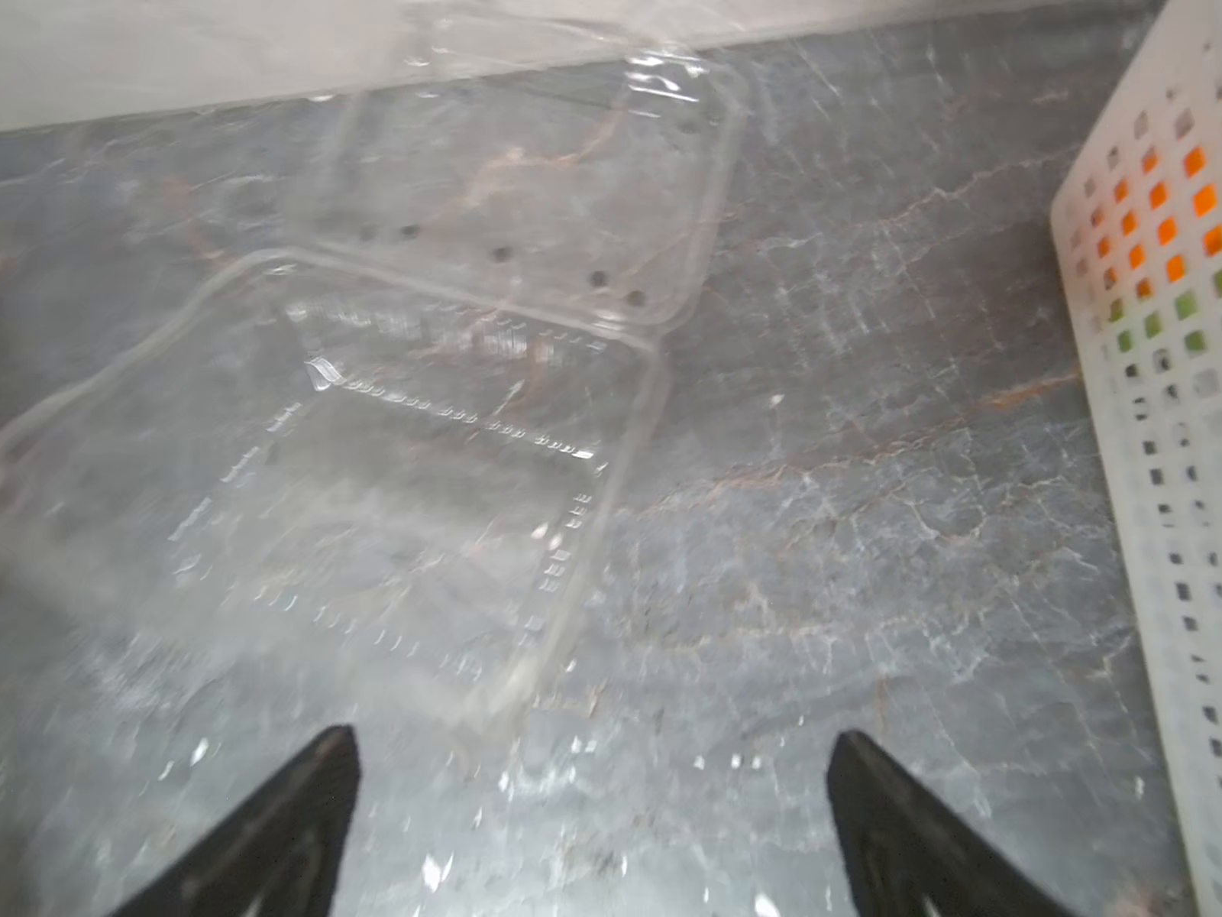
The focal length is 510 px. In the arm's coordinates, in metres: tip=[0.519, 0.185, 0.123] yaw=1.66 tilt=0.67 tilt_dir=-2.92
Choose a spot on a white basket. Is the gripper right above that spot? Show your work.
White basket: at (1205, 227)
Where the gripper would land: (633, 657)
Offset right in the picture ~ 0.165 m
Offset up in the picture ~ 0.120 m
Picture right, in the arm's axes = (cos(yaw), sin(yaw)) = (cos(1.66), sin(1.66)) = (-0.089, 0.996)
Picture up, in the arm's axes = (-sin(yaw), cos(yaw)) = (-0.996, -0.089)
Move = offset right * picture right + offset up * picture up = 0.165 * (-0.089, 0.996) + 0.120 * (-0.996, -0.089) = (-0.134, 0.154) m
New position = tip + move = (0.519, 0.185) + (-0.134, 0.154) = (0.385, 0.339) m
Length of the move = sqrt((-0.134)**2 + 0.154**2) = 0.204 m
Lined up (within 0.02 m)? 0.204 >= 0.02, so no
